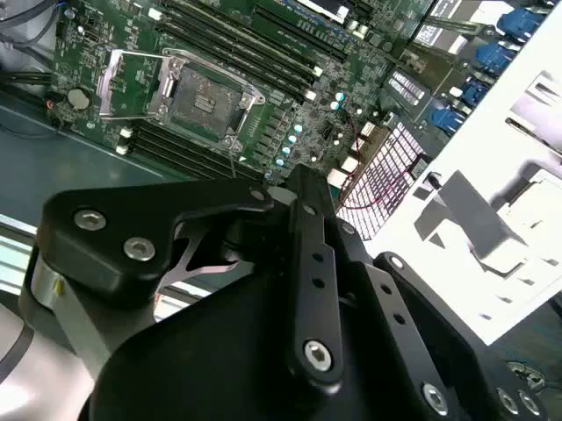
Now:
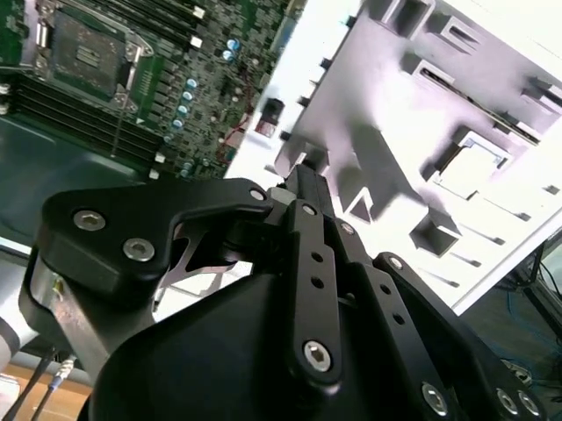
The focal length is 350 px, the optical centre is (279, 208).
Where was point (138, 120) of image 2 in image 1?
[241, 158]
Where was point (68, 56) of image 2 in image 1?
[186, 104]
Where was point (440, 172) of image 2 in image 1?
[509, 204]
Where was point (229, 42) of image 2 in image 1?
[337, 94]
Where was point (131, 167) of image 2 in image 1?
hidden
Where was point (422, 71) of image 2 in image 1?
[507, 120]
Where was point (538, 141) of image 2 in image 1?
out of view
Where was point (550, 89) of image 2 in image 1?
out of view
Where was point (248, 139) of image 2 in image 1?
[406, 202]
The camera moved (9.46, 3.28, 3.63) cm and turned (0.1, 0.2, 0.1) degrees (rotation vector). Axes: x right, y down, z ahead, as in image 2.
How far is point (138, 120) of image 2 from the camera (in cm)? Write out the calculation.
Match in image 1: (241, 158)
Lens distortion: small
Corrected for the turn = (241, 158) rotated by (-0.1, -0.2, -0.1) degrees = (240, 159)
Disparity in x = 240 - 138 = 102 px
Pixels from centre = 240 - 279 = -39 px
Depth = (focal length * move right - pixels from centre * move ahead) / disparity = (350 * 9.46 - (-39) * 3.63) / 102 = (3311 - (-141.57)) / 102 = 3452.57 / 102 = 33.8 cm
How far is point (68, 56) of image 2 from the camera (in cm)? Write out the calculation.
Match in image 1: (186, 104)
Lens distortion: small
Corrected for the turn = (186, 104) rotated by (-0.1, -0.2, -0.1) degrees = (185, 105)
Disparity in x = 185 - 68 = 117 px
Pixels from centre = 185 - 279 = -94 px
Depth = (focal length * move right - pixels from centre * move ahead) / disparity = (350 * 9.46 - (-94) * 3.63) / 117 = (3311 - (-341.22)) / 117 = 3652.22 / 117 = 31.2 cm
